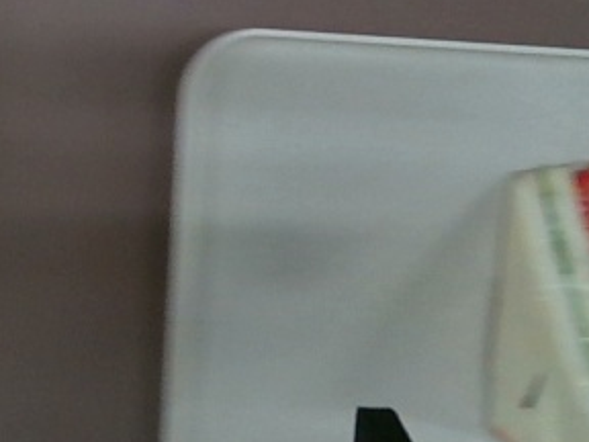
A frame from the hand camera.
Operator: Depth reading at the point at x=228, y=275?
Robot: 40.2 cm
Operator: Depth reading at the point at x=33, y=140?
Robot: 36.8 cm
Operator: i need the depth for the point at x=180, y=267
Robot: 39.8 cm
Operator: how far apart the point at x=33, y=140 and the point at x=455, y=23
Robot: 20.4 cm
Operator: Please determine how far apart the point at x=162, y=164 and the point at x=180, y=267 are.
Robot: 5.4 cm
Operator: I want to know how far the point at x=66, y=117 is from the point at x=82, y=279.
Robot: 8.4 cm
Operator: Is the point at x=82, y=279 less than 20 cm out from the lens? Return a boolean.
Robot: False
